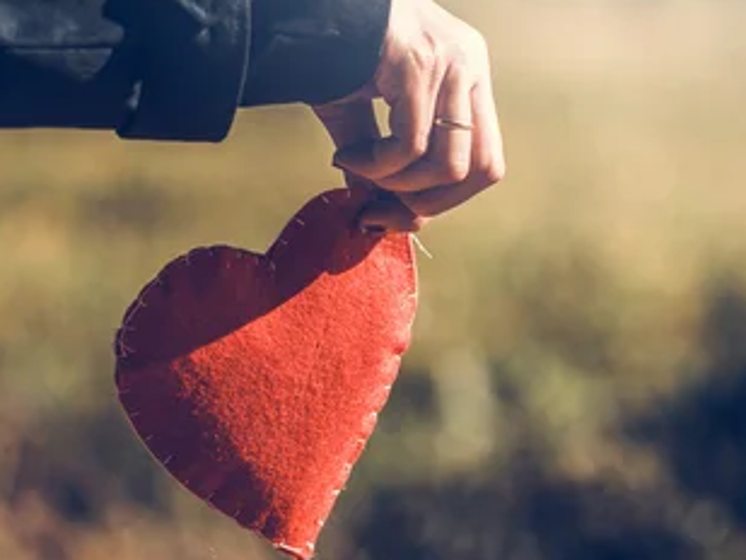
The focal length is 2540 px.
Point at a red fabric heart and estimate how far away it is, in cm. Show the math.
Pixel: (269, 368)
Endpoints: (201, 493), (360, 194)
Span in pixels = sqrt((360 - 201)^2 + (493 - 194)^2) = 339 px
Real span ≈ 13.5 cm
Depth = focal length * real span / span in pixels = 2540 * 13.5 / 339 = 101.2 cm
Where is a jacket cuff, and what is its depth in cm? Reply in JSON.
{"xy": [189, 1], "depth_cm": 91.1}
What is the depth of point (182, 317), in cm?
99.2
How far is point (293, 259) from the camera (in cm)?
101.3
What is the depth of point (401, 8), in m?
0.97
